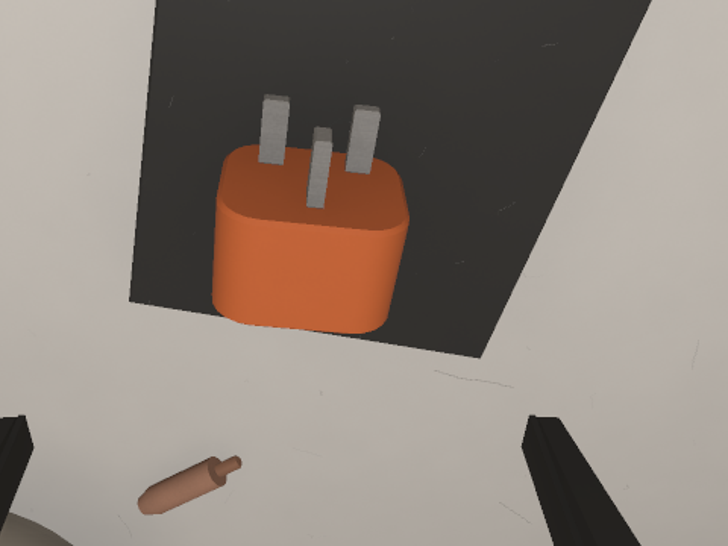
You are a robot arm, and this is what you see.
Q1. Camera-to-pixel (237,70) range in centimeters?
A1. 18.1 centimetres

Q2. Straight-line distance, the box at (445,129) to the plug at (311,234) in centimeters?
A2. 5.3 centimetres

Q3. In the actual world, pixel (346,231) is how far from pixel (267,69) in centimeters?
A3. 4.8 centimetres

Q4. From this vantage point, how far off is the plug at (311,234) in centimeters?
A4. 16.5 centimetres

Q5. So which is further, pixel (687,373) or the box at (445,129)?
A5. Pixel (687,373)

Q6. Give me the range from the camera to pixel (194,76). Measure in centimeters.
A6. 18.1 centimetres

